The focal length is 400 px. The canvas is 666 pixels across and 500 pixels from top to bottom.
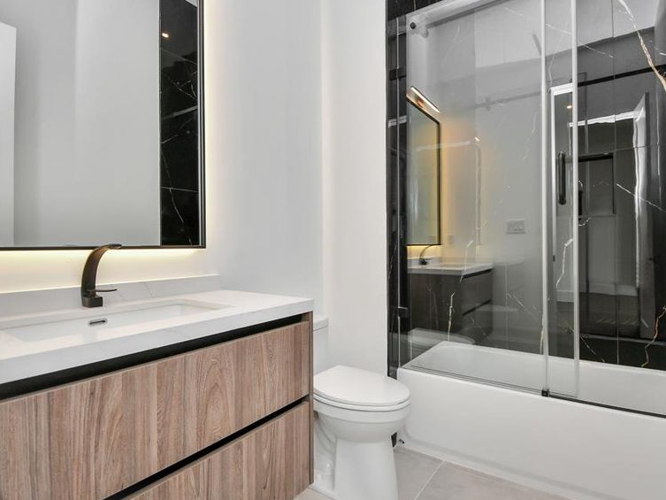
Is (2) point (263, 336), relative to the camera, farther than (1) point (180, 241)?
No

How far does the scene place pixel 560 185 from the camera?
173cm

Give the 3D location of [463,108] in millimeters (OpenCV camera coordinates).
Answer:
(655, -705, 1957)

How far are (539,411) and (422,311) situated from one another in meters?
0.69

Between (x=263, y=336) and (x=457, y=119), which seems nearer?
(x=263, y=336)

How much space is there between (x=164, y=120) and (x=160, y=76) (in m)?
0.17

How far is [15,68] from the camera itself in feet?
4.09

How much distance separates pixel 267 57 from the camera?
6.45ft

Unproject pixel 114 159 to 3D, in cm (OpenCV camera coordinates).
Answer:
(-77, -32, 147)

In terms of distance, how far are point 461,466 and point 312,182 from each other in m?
1.60

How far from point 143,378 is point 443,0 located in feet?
6.93

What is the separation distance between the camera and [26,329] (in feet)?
3.86

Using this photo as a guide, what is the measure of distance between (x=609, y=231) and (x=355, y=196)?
4.06 feet

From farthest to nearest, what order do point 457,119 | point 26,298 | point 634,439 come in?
point 457,119, point 634,439, point 26,298

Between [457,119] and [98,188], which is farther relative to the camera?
[457,119]

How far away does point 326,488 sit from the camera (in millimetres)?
1739

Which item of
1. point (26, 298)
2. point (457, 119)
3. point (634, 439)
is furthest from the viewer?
point (457, 119)

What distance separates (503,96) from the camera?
6.09ft

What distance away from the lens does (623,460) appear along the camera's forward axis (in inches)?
58.9

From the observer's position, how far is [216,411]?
1.11m

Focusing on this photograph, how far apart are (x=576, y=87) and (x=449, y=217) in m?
0.79

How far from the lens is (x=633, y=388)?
1684mm

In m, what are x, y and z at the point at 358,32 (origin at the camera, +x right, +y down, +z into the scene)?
(0.14, -1.18, 2.16)
